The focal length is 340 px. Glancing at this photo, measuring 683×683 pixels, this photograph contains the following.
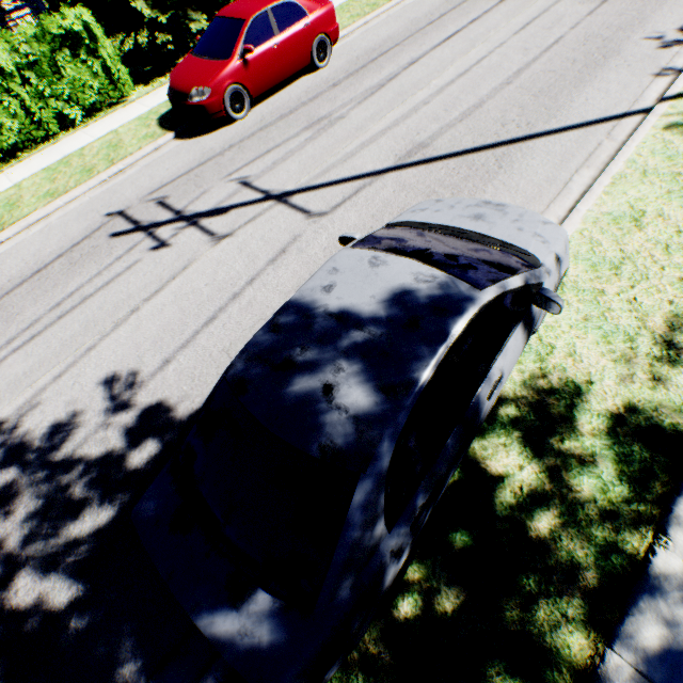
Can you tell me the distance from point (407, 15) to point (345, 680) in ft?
50.4

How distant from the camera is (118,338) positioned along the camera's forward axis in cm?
505

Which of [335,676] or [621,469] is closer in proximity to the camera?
[335,676]

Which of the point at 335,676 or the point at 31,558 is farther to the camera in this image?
the point at 31,558

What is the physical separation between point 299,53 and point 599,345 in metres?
9.75

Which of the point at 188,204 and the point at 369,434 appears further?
the point at 188,204

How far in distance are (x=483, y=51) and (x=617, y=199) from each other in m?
6.23

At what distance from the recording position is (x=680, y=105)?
5789 millimetres

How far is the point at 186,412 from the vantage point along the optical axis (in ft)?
13.8

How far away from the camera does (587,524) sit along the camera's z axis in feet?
9.39

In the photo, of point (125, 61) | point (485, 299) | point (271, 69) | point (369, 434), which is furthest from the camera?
point (125, 61)

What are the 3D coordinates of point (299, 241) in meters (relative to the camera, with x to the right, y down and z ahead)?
(-0.69, -1.64, 5.60)

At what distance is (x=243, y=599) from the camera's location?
6.56 feet

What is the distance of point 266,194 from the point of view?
6.50 m

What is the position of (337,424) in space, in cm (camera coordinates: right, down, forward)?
(-2, 50, 206)

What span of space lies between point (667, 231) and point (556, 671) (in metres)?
5.01

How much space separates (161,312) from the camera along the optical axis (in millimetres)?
5215

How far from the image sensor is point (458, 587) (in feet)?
9.09

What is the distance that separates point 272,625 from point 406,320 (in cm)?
198

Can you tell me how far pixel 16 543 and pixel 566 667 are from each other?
521 centimetres

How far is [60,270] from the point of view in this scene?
246 inches

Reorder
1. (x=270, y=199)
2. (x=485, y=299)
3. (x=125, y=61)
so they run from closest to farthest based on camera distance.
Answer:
1. (x=485, y=299)
2. (x=270, y=199)
3. (x=125, y=61)

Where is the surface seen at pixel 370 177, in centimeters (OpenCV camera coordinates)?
(54, -300, 626)
